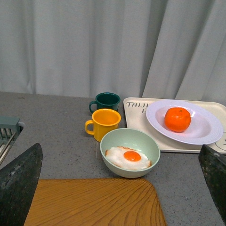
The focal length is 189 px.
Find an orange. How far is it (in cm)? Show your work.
Position in the image: (177, 119)
Endpoints: (164, 120), (190, 120)
Span in the image = 190 - 164 = 26 px
Actual span ~ 7.4 cm
Distance from the camera = focal length * actual span / span in the image = 189 * 7.4 / 26 = 53.8 cm
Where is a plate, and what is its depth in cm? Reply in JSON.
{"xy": [203, 132], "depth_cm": 57.7}
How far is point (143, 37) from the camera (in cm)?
59.7
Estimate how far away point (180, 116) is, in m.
0.540
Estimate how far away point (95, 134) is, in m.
0.514
